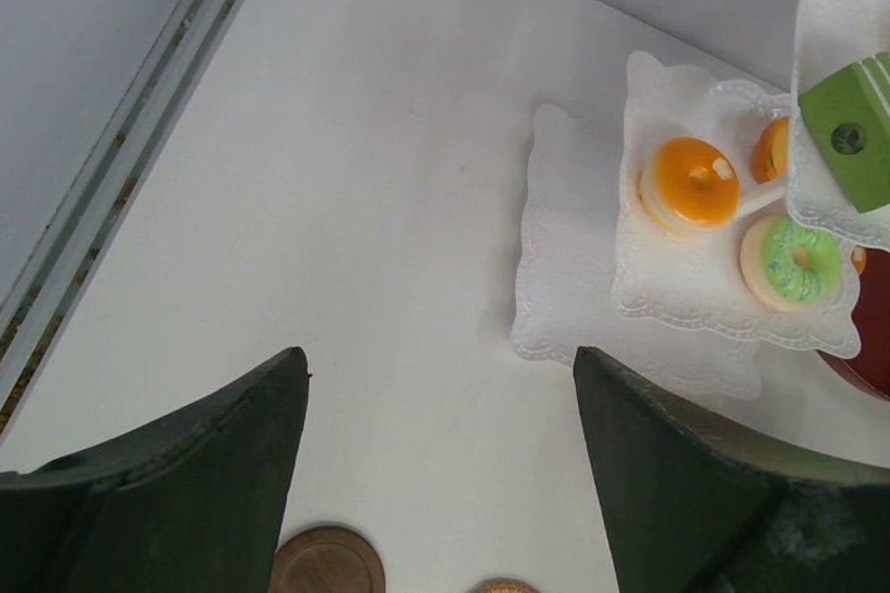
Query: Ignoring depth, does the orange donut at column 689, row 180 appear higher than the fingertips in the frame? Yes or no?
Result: Yes
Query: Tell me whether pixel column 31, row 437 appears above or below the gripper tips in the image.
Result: Below
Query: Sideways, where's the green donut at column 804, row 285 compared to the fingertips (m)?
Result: Right: 0.244 m
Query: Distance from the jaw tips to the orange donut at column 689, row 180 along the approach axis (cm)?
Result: 20.1 cm
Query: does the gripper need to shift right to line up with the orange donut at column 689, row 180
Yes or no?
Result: Yes
